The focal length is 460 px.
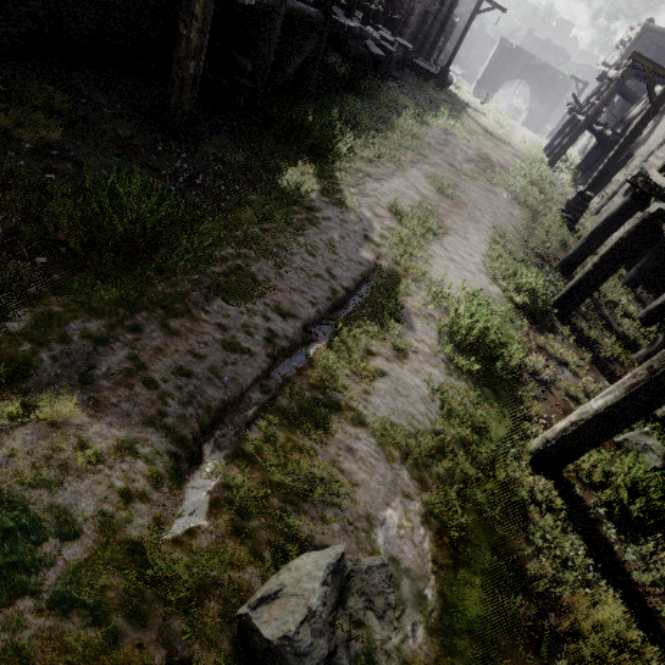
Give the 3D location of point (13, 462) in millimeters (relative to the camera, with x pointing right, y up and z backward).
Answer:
(-2045, -842, -3131)

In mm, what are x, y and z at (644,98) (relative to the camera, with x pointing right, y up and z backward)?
(16246, 12160, -22832)

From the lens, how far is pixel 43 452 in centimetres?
325

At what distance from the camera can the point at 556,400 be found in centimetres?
680

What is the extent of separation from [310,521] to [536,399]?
14.4 feet

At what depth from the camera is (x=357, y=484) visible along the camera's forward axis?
13.2 feet

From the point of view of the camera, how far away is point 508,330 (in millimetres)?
7495

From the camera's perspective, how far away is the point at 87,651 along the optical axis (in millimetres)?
2600

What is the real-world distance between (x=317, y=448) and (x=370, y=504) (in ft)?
2.26

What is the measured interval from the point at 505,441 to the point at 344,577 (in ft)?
10.5

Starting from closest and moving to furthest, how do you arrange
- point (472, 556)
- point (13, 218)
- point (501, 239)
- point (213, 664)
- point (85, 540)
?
1. point (213, 664)
2. point (85, 540)
3. point (472, 556)
4. point (13, 218)
5. point (501, 239)

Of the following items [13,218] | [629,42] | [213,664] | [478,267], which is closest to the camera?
[213,664]

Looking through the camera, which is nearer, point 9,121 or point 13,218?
point 13,218

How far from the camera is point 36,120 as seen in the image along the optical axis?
623 cm

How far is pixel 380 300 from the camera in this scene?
646 centimetres

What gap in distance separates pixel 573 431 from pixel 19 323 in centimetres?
558

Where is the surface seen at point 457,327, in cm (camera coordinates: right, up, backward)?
(174, 7, -628)

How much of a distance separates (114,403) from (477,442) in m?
3.69

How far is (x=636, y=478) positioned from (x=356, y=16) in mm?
15110

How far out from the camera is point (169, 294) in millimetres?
4845

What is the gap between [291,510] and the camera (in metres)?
3.63

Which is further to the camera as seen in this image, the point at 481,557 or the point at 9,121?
the point at 9,121

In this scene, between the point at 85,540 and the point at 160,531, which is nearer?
the point at 85,540
